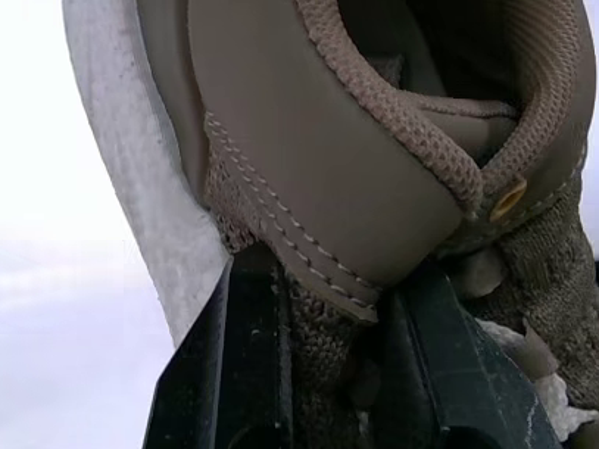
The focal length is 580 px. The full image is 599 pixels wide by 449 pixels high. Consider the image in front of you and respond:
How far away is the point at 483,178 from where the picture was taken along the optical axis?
0.077 meters

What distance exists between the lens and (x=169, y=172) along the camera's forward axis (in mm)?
108

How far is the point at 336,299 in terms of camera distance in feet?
0.245

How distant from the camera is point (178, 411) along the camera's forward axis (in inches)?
2.50

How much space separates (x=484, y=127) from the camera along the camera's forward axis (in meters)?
0.080

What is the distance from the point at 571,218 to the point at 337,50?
5.1cm

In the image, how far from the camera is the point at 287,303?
0.077 metres

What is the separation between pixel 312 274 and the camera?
0.075m

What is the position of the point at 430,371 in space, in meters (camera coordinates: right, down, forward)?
(0.015, 0.016, 0.066)

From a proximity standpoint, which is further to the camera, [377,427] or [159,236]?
[159,236]

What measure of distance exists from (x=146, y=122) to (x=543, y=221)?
0.239 ft

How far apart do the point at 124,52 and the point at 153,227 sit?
36 mm

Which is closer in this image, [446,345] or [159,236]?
[446,345]

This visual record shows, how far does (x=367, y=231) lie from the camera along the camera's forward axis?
7.0cm

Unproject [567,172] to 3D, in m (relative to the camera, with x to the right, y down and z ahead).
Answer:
(0.039, -0.008, 0.087)

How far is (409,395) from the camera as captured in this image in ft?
0.219

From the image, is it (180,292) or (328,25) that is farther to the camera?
(180,292)

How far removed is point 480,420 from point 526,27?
2.29 inches

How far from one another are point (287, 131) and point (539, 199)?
0.039 meters

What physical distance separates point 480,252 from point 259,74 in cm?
4.2

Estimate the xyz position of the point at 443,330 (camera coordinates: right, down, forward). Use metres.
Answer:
(0.017, 0.013, 0.071)
